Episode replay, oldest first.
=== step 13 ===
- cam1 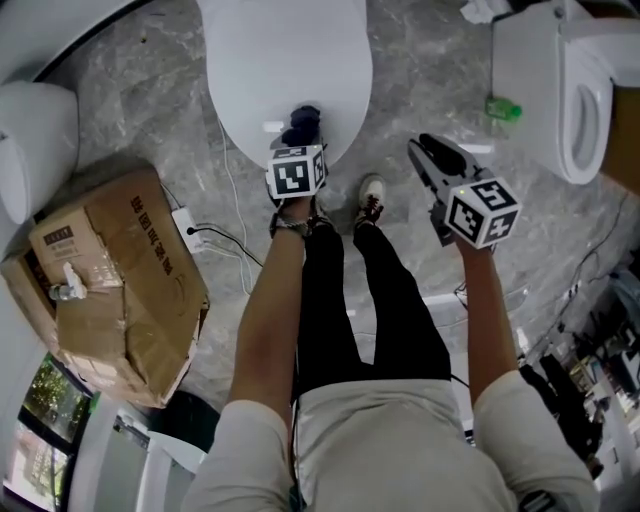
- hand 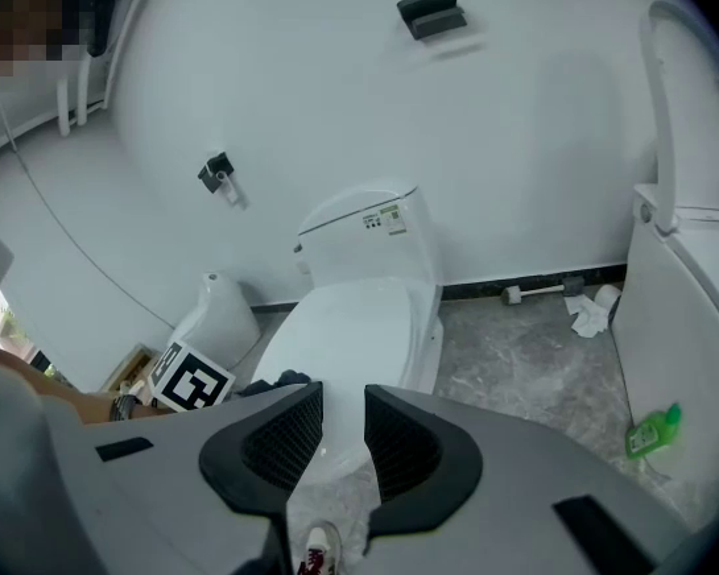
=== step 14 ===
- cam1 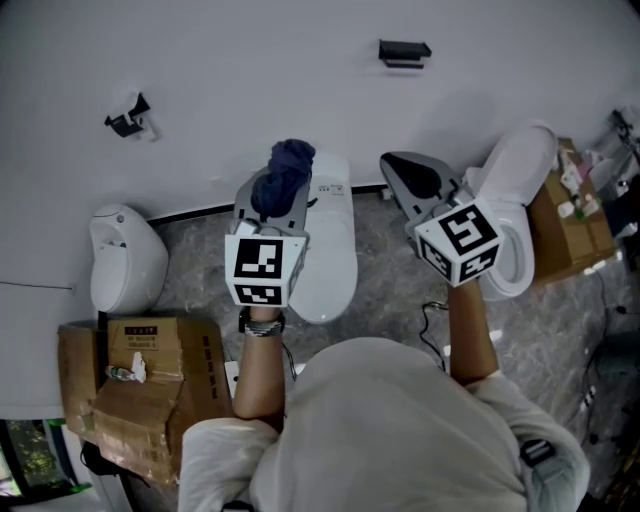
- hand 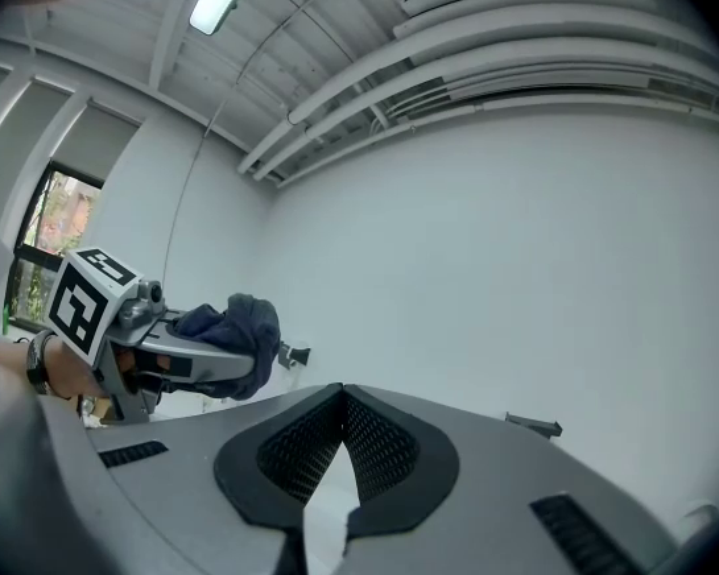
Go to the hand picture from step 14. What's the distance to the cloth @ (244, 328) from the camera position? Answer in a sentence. It's about 15.4 cm away.
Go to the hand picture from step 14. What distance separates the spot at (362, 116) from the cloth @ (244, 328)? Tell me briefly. Looks like 184.1 cm.
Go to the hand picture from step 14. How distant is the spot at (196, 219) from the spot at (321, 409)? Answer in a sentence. It comes to 199.4 cm.
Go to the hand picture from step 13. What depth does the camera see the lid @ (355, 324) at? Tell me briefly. About 39.4 cm from the camera.
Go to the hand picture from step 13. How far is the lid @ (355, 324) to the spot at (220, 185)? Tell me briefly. Just about 101.4 cm.
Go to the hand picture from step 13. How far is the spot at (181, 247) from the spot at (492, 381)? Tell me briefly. 223.3 cm or so.
